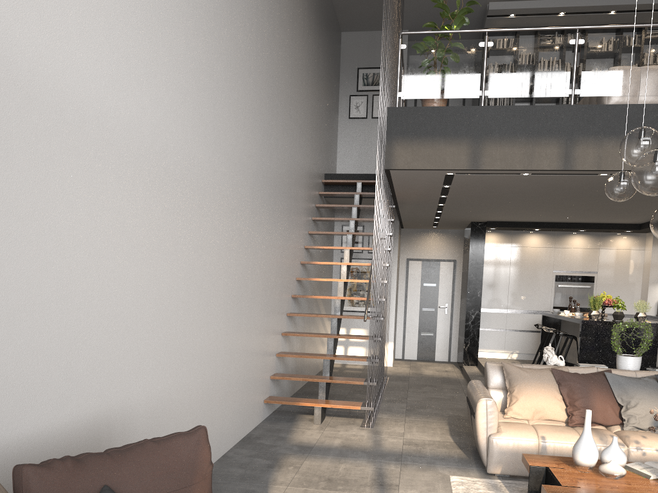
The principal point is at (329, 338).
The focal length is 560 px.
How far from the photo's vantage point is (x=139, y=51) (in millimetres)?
3070

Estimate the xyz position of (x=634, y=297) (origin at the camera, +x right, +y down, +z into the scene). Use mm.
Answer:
(5308, -703, 9770)

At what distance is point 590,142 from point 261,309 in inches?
139

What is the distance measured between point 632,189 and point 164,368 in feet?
10.2

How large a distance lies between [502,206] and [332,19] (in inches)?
166

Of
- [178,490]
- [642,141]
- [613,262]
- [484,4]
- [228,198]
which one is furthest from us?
[613,262]

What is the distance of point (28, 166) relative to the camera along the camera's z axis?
226 cm

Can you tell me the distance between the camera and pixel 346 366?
33.4ft

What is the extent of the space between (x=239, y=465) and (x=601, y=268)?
793 cm

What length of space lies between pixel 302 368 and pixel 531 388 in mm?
3821

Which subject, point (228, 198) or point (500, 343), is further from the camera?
point (500, 343)

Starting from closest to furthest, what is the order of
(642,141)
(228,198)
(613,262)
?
(642,141) → (228,198) → (613,262)

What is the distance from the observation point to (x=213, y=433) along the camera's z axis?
14.9 ft

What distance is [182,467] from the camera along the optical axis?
213cm

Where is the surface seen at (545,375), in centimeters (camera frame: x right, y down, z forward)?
(190, 33, 492)

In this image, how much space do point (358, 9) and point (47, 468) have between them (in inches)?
372

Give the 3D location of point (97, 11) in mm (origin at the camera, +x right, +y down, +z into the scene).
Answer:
(-1098, -1551, 2672)

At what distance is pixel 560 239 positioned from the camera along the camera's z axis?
9.87 metres

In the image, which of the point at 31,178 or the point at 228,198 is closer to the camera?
the point at 31,178

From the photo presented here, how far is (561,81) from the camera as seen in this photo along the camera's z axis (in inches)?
211

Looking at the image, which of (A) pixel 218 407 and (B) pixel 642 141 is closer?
(B) pixel 642 141

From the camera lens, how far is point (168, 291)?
3585 millimetres

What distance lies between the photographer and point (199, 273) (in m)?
4.07
